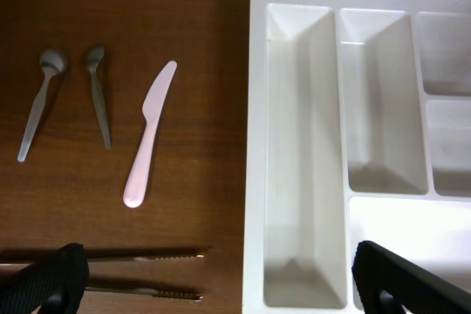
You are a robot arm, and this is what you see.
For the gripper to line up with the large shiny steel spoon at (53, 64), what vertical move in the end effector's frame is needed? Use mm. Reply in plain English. In the wrist view, the vertical jog that puts the tool tip in line with the large shiny steel spoon at (53, 64) is 27 millimetres up.
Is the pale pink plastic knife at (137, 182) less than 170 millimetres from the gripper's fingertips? No
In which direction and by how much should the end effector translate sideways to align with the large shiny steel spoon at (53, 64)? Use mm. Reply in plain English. With respect to the gripper tips, the lateral displacement of the large shiny steel spoon at (53, 64) is 193 millimetres left.
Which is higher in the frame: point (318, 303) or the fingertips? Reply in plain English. In the frame, the fingertips appear higher than point (318, 303).
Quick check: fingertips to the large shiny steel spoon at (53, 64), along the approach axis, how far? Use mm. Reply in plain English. The forward distance from the fingertips along the tool axis to the large shiny steel spoon at (53, 64) is 266 millimetres.
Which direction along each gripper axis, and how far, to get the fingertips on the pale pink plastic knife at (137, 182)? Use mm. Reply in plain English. Using the gripper's own axes, the move from the fingertips to the pale pink plastic knife at (137, 182) is 89 millimetres left, 83 millimetres down and 187 millimetres forward.
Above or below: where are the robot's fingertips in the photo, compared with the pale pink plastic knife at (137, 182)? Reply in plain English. In the photo, the robot's fingertips are below the pale pink plastic knife at (137, 182).
